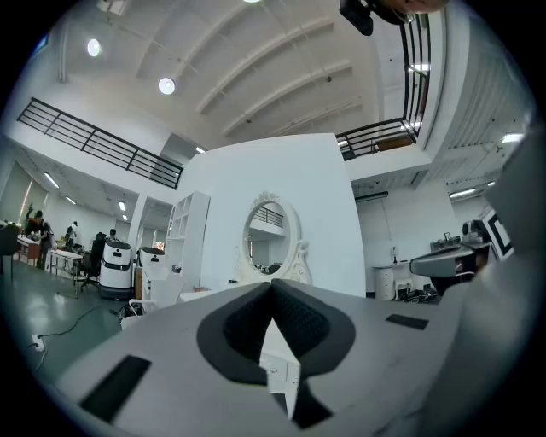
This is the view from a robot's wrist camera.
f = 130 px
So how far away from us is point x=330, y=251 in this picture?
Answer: ~718 millimeters
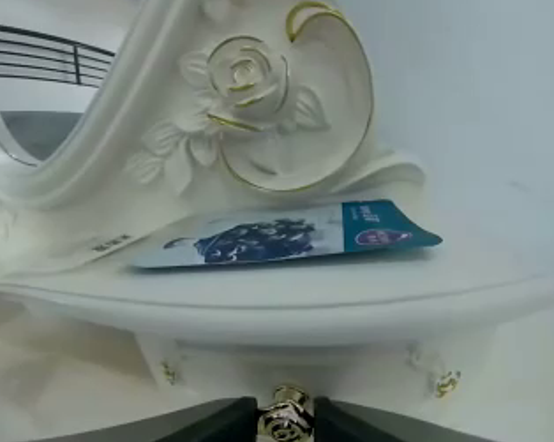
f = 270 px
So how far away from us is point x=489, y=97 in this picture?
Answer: ~187 millimeters
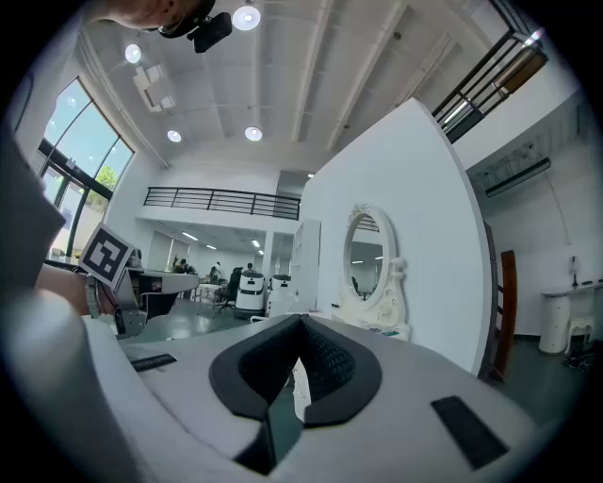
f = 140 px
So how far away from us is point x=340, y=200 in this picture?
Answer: ~1399 millimeters
